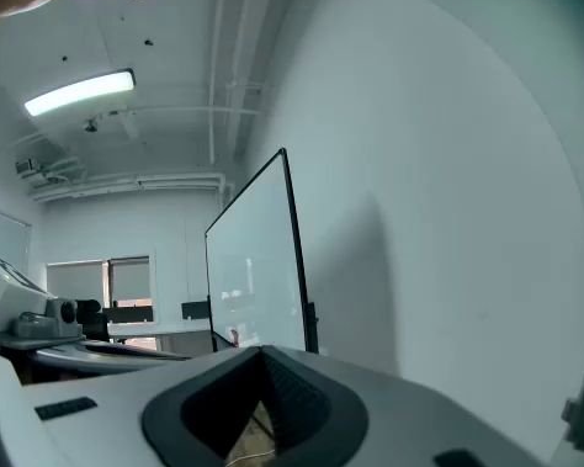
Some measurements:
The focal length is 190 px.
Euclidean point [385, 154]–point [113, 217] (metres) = 3.7
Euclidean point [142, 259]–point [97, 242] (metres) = 0.9
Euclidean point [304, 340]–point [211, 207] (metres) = 2.9
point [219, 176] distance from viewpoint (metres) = 2.8
